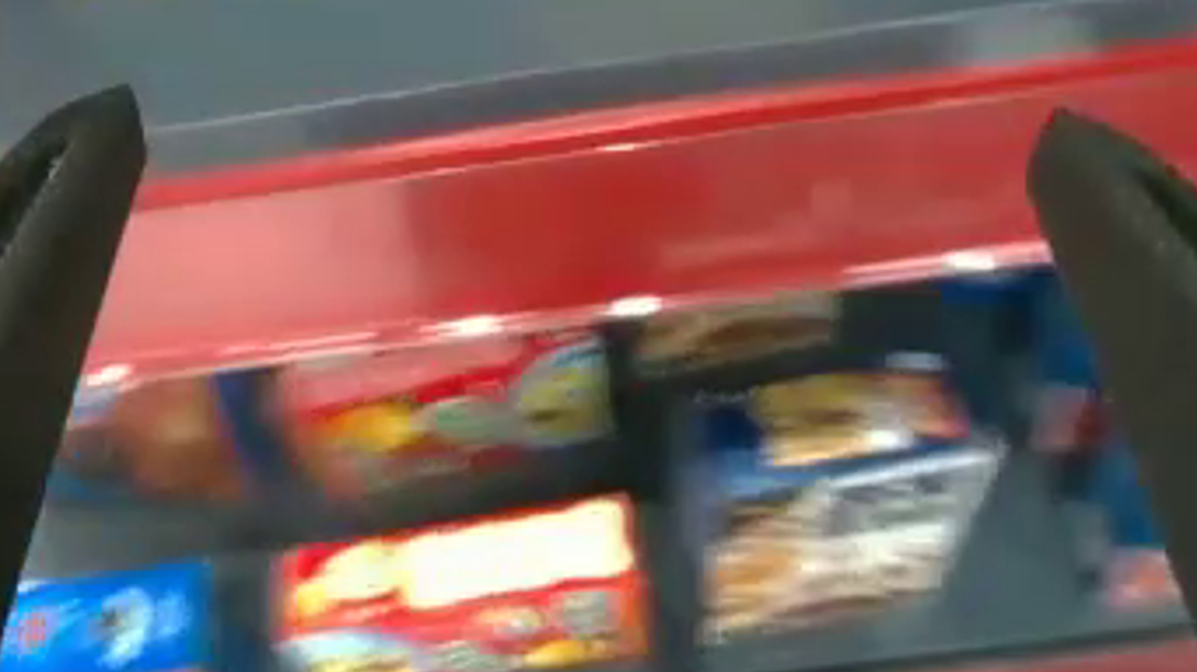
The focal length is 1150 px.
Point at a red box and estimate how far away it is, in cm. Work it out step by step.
Pixel: (488, 596)
Endpoints: (278, 628), (638, 574)
Size in the image = sqrt((638 - 278)^2 + (628 - 574)^2) = 364 px
Real size: about 14.6 cm
Distance = focal length * real size / size in the image = 1150 * 14.6 / 364 = 46.1 cm
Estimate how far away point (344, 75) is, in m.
0.205
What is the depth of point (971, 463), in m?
0.413
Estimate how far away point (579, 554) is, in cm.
46.0
